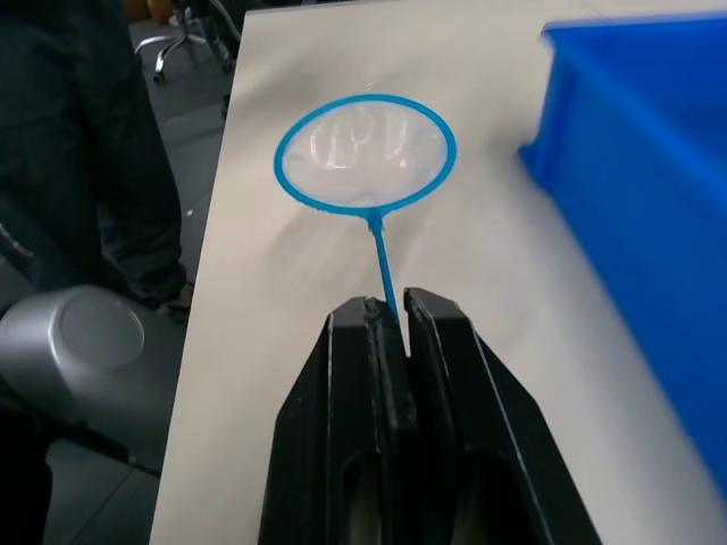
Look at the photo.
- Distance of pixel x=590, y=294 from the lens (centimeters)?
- roughly 20.7 centimeters
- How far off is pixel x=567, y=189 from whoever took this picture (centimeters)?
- roughly 23.9 centimeters
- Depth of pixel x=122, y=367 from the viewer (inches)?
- roughly 12.8 inches
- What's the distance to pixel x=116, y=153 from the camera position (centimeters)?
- roughly 81.8 centimeters
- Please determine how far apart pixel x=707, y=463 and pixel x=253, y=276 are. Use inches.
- roughly 7.8 inches
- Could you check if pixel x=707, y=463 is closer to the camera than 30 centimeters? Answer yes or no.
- yes
